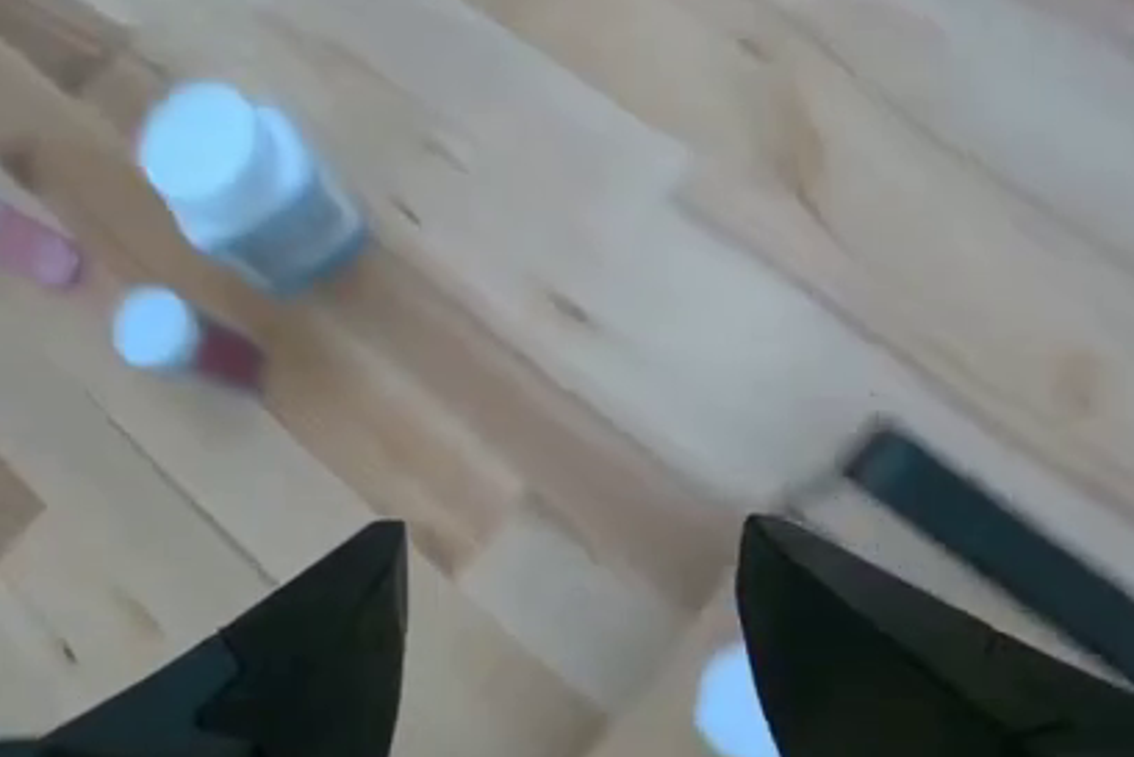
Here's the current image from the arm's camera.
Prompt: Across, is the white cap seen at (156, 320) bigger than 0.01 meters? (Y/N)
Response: Y

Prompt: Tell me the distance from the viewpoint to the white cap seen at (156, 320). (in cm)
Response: 29.4

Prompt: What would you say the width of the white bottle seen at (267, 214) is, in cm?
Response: 4.9

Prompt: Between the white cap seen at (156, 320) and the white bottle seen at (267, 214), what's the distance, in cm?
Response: 5.0

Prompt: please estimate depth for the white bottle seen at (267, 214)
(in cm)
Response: 29.3

